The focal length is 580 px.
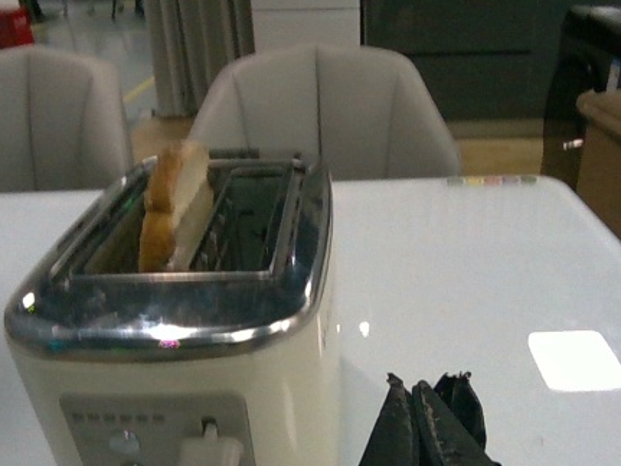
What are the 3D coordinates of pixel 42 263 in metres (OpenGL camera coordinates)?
(-0.139, -0.016, -0.305)

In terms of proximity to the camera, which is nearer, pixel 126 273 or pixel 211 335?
pixel 211 335

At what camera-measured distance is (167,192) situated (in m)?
0.316

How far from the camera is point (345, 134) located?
1.019 m

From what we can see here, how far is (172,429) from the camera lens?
25.6 cm

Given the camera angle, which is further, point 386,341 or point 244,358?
point 386,341

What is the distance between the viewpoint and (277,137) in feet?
3.344

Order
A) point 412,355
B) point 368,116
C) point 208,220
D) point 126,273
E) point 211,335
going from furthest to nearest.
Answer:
point 368,116, point 412,355, point 208,220, point 126,273, point 211,335

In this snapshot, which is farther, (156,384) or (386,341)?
(386,341)

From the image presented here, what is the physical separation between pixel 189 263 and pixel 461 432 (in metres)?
0.259

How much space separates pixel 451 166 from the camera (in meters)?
0.932

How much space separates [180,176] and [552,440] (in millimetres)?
327

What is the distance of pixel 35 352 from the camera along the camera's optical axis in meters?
0.245

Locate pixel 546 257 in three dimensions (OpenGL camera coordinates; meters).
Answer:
(0.273, -0.028, -0.646)

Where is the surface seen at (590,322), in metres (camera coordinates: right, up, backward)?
(0.271, -0.087, -0.537)

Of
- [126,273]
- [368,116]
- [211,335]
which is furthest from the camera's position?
[368,116]

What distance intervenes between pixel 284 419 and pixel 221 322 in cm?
6.0

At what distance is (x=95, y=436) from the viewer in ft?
0.854

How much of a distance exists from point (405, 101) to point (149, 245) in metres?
0.745

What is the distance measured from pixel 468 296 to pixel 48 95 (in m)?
0.838

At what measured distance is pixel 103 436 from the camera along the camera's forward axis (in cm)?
26.0

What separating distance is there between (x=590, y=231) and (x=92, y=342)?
0.634m

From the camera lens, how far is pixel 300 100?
1.022 m
